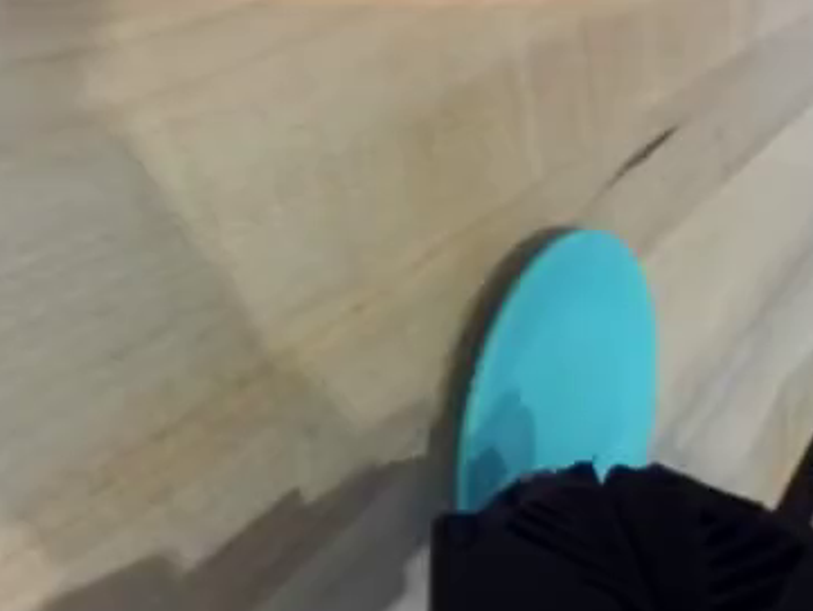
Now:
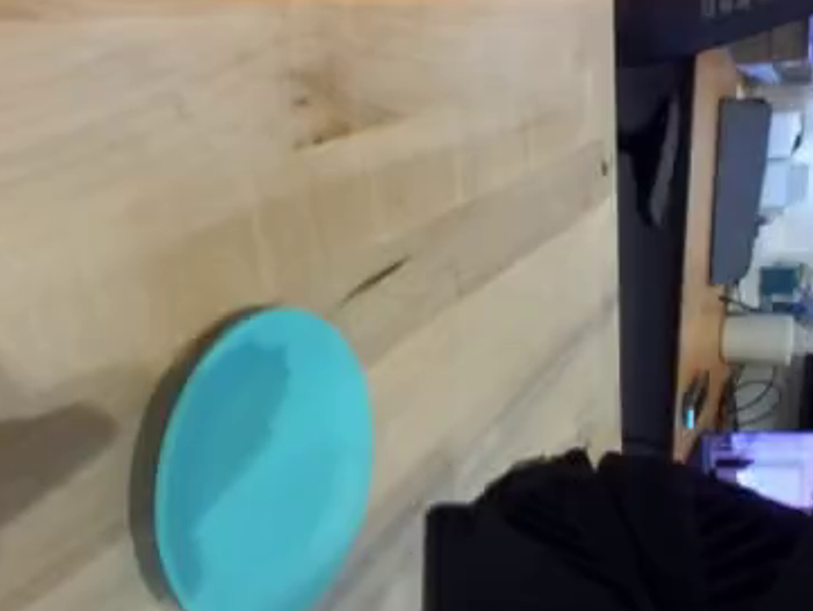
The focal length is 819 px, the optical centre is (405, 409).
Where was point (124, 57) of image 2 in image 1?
out of view
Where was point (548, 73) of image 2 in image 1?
out of view
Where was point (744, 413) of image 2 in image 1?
out of view
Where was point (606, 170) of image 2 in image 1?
out of view
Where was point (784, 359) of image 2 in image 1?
out of view
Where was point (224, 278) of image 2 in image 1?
[488, 150]
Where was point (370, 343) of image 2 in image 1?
[635, 237]
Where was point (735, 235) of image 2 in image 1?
out of view
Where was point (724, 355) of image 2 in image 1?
out of view
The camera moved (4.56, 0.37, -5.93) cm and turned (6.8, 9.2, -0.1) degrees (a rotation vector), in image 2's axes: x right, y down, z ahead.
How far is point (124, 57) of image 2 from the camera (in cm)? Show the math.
Same point in image 1: out of view, so can't triangulate
Depth by eye ~ 21.9 cm
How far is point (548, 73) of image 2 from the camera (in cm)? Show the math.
Same point in image 1: out of view, so can't triangulate
Depth by eye ~ 47.5 cm
